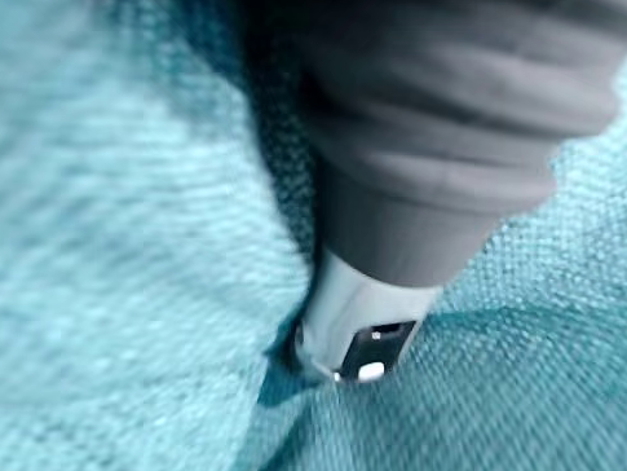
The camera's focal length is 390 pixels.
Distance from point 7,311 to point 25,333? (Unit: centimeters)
0.7
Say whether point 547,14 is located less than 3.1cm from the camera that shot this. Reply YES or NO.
NO
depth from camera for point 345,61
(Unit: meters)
0.078
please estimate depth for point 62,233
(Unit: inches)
3.8
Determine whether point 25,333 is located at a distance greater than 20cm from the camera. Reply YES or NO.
NO
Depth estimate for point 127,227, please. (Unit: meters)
0.075
